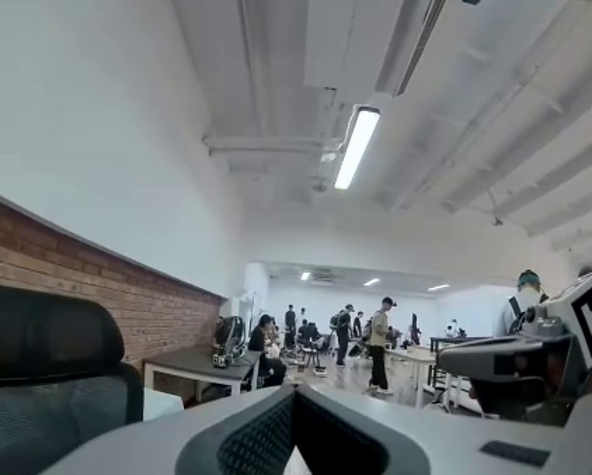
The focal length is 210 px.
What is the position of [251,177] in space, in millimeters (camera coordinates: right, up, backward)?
(-609, 848, -2975)

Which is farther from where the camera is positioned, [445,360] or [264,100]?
[264,100]

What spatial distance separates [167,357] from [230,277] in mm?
1715

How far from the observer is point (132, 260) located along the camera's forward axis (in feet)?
3.483

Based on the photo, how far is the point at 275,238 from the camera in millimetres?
3477

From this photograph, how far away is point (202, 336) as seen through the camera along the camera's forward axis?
227.8cm

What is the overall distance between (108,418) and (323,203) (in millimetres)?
3722

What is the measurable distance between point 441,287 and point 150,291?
5992mm

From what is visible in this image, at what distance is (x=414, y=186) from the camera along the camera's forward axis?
3.196m

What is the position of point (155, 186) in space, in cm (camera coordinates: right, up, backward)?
(-90.6, 36.9, -125.0)

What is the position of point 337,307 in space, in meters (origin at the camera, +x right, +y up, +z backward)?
(1.076, -1.749, -5.153)

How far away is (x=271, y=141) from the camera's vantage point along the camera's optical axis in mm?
1969

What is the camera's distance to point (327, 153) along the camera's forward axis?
6.664 feet

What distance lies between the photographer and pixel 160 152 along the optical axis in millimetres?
1277

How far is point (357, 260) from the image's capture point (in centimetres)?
343.6

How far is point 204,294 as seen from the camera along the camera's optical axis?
2.368 m

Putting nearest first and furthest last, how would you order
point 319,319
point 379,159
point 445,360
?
point 445,360 < point 379,159 < point 319,319

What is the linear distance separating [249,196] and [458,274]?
405.8cm

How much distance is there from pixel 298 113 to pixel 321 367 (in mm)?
4599

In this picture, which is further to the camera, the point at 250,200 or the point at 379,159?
the point at 250,200

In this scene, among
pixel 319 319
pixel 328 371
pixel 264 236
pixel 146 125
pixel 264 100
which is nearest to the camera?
pixel 146 125

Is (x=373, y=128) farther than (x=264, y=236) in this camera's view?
No

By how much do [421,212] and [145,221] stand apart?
4.260m
